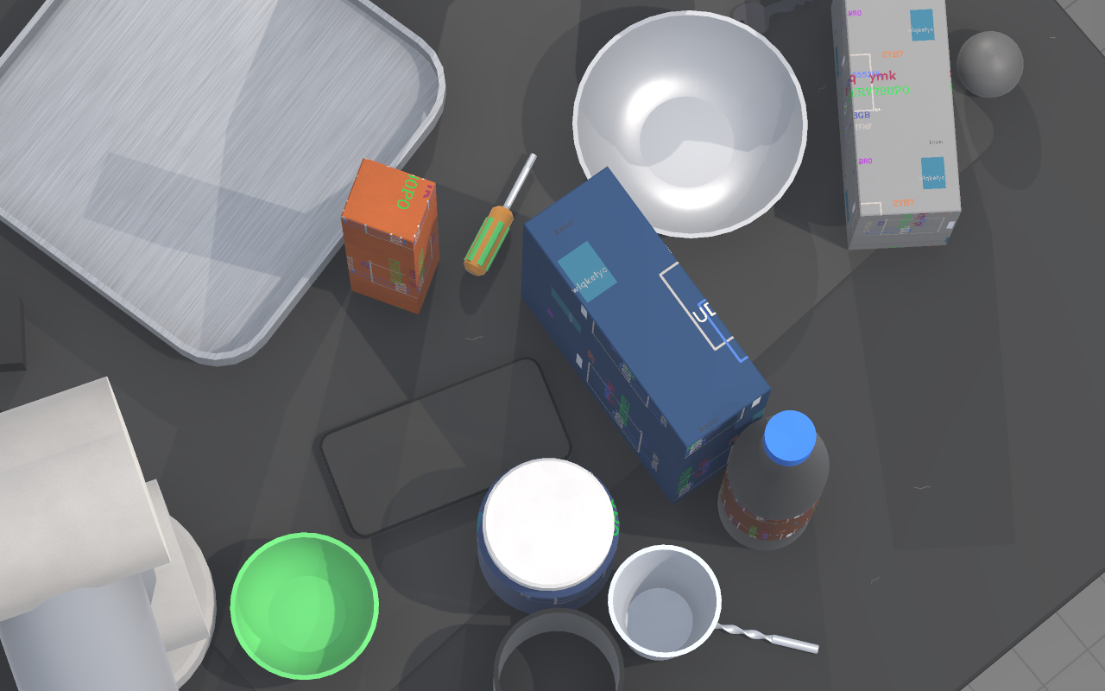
[request] Tell me the distance from the camera to the ball at (989, 64).
1: 3.92 metres
2: 5.77 metres
3: 2.66 metres
4: 1.81 metres
[reply] 3: 2.66 metres
[request] Depth to point (385, 477), please.
1: 2.63 metres
2: 5.26 metres
[reply] 1: 2.63 metres
[request] Find the distance between the jar at (547, 535) and the camera.
1: 1.81 metres
2: 2.54 metres
[reply] 2: 2.54 metres
[request] Measure the straight-line distance from the jar at (547, 535) to the ball at (989, 64).
1: 0.43 metres
2: 0.25 metres
[reply] 1: 0.43 metres
